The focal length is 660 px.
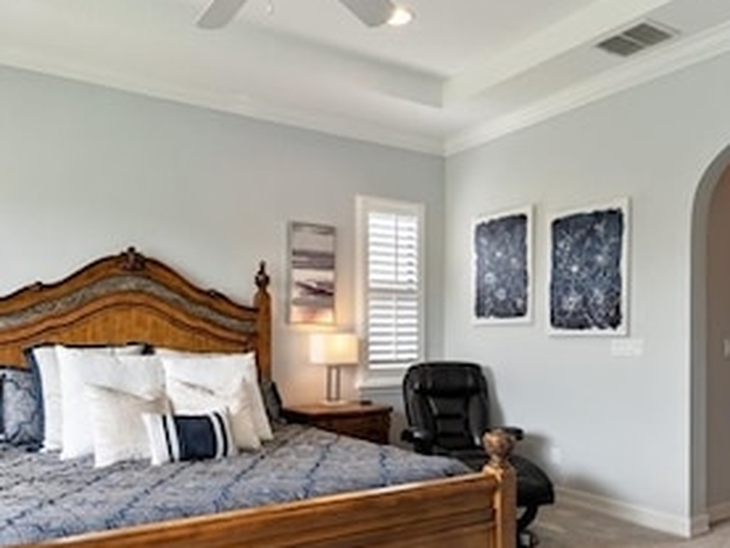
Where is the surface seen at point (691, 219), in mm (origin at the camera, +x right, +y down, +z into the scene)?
(1906, -281, 4214)

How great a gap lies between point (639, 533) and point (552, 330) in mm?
1486

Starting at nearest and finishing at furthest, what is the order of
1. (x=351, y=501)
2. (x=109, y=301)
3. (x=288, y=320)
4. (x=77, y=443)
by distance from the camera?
1. (x=351, y=501)
2. (x=77, y=443)
3. (x=109, y=301)
4. (x=288, y=320)

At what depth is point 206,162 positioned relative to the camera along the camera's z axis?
15.1 feet

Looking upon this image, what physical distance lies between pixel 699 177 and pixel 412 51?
1.92 m

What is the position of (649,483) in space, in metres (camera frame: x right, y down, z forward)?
(1.79, 1.37, 4.27)

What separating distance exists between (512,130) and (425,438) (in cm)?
248

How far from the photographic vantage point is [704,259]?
14.2ft

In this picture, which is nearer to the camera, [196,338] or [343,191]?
[196,338]

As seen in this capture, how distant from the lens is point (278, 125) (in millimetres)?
4979

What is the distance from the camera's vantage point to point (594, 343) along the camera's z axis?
4.69 meters

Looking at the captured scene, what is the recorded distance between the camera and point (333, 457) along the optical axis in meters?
2.92

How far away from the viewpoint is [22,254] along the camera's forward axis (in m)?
3.82

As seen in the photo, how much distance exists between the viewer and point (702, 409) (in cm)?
421

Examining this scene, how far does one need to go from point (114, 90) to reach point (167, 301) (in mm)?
1399

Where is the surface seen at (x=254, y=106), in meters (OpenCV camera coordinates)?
(-0.83, -1.17, 4.82)

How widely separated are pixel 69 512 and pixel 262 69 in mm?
3153

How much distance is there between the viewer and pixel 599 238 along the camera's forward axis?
4666mm

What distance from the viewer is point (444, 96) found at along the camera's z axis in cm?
508

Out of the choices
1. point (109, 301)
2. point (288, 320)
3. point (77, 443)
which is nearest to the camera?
point (77, 443)

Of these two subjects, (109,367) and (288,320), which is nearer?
(109,367)

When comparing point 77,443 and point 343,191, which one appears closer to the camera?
point 77,443

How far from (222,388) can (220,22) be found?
1760 millimetres
